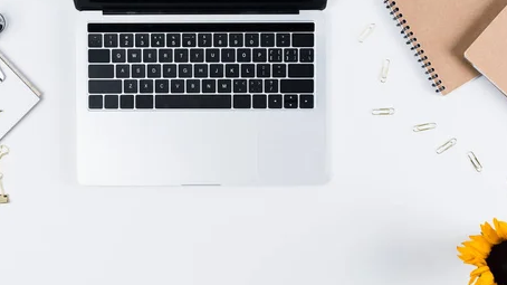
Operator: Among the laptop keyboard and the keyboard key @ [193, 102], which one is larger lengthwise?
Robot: laptop keyboard
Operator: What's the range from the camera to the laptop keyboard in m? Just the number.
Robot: 1.110
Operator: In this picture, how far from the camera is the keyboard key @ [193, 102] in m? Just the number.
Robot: 1.110
